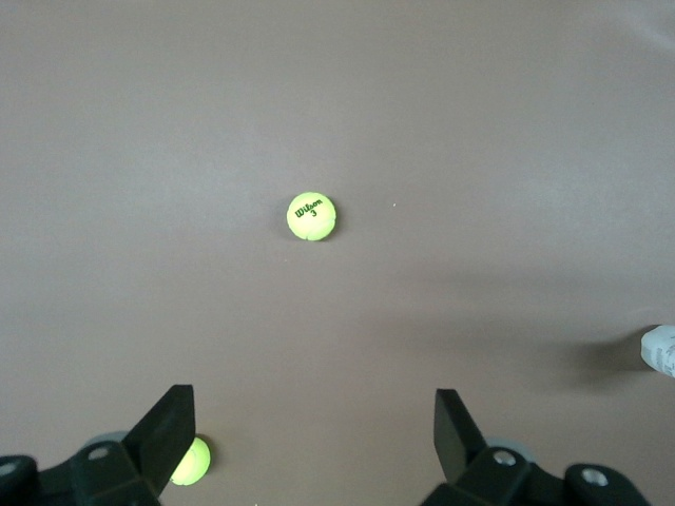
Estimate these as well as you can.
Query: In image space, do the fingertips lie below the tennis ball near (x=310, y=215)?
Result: Yes.
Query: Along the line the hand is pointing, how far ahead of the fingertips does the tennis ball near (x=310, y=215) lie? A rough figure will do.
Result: 40 cm more.
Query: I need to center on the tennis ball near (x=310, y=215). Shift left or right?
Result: From what I can see, left.
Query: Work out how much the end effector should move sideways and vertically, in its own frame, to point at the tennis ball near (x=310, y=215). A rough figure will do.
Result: It's 3 cm left and 8 cm up in the gripper's frame.
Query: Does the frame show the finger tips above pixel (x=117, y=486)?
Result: Yes.
